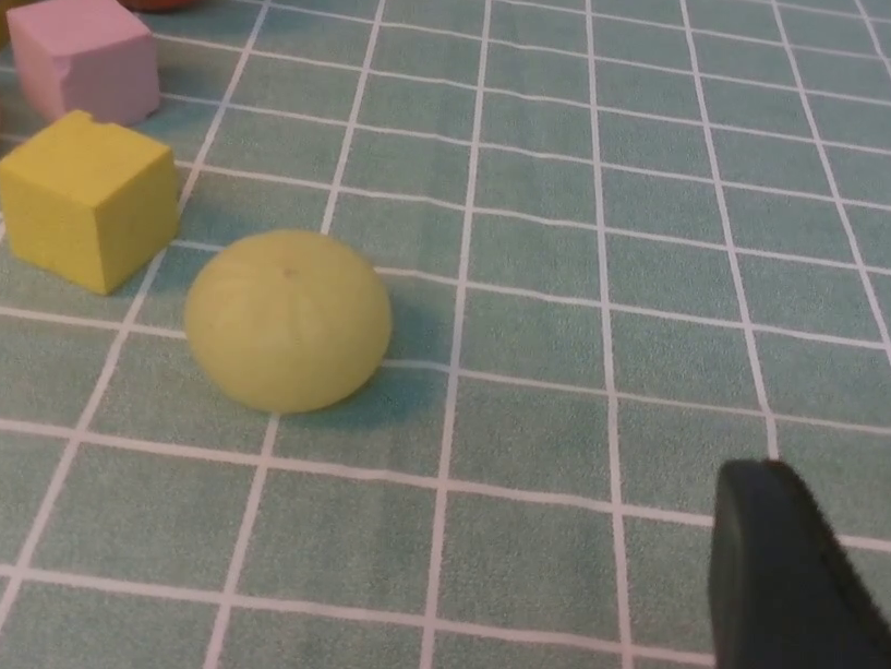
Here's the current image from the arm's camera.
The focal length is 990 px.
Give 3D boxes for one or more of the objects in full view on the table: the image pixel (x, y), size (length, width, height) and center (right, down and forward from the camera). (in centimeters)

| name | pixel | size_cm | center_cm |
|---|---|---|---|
| pale yellow round object | [278, 321] | [4.8, 4.5, 3.7] | [-4.2, 0.1, 27.3] |

